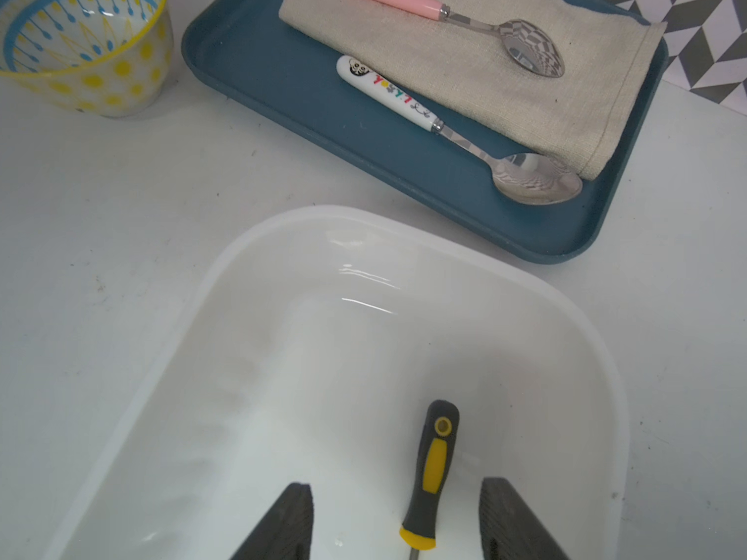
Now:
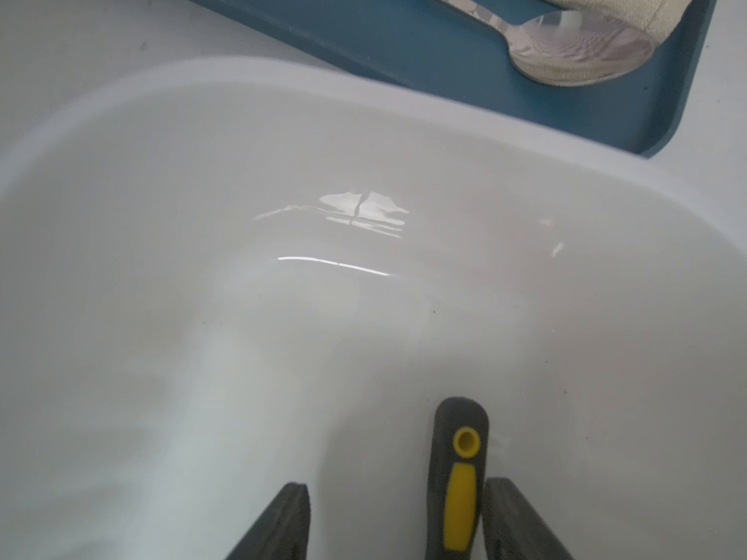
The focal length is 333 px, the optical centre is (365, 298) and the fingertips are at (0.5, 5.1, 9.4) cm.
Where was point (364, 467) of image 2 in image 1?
[379, 436]
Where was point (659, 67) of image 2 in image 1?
[592, 192]
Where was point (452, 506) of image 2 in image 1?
[430, 465]
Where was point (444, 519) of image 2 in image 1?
[424, 472]
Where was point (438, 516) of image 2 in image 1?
[420, 470]
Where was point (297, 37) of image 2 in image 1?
[356, 162]
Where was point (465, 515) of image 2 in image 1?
[438, 471]
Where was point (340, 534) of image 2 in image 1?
[360, 477]
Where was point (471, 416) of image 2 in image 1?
[448, 411]
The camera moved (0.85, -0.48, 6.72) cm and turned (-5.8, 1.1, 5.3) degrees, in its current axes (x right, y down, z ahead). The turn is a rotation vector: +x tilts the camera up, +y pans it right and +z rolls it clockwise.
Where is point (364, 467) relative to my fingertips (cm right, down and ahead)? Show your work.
Match in image 1: (379, 436)
Lens distortion: small
Without the rotation = (379, 436) rotated by (5.8, -1.1, -5.3) degrees = (383, 396)
Shift in y = 396 − 467 = -71 px
Pixels from centre = 396 − 298 = 98 px
Depth = (focal length × move down − pixels from centre × move ahead) / shift = (333 × (-0.48) − 98 × 6.72) / (-71) = (-159.84 − 658.56) / (-71) = -818.4 / (-71) = 11.5 cm
Right of the camera ≈ -0.1 cm
Down from the camera ≈ 5.5 cm
Offset = (right, down, depth) − fingertips = (-0.1, 5.5, 11.5) − (0.5, 5.1, 9.4) = (-0.6, 0.4, 2.1) cm
Between the fingers? no
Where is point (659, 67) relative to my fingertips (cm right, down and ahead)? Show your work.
Match in image 1: (592, 192)
Lens distortion: small
Without the rotation = (592, 192) rotated by (5.8, -1.1, -5.3) degrees = (579, 134)
Shift in x = 579 − 659 = -80 px
Pixels from centre = 579 − 365 = 214 px
Depth = (focal length × move right − pixels from centre × move ahead) / shift = (333 × 0.85 − 214 × 6.72) / (-80) = (283.05 − 1438.08) / (-80) = -1155.03 / (-80) = 14.4 cm
Right of the camera ≈ 12.7 cm
Down from the camera ≈ -9.4 cm
Offset = (right, down, depth) − fingertips = (12.7, -9.4, 14.4) − (0.5, 5.1, 9.4) = (12.2, -14.5, 5.0) cm
Between the fingers? no
